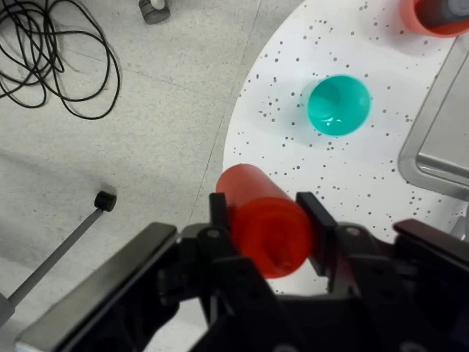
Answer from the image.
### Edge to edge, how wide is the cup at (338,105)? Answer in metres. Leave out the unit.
0.048

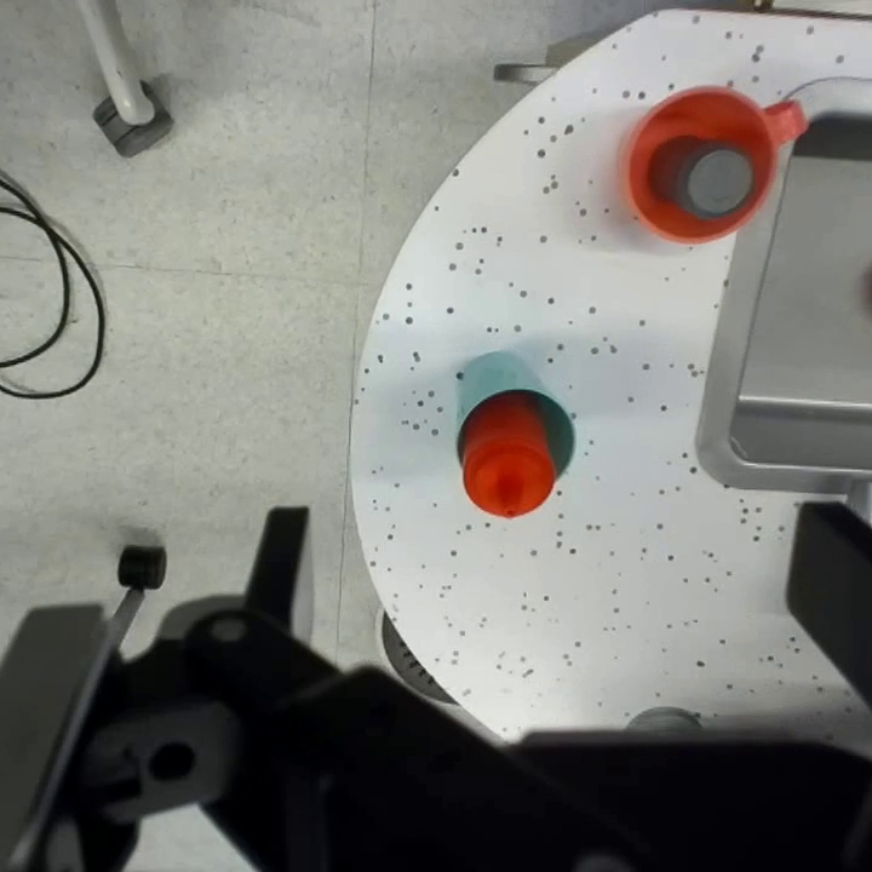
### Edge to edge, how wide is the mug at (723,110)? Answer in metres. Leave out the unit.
0.057

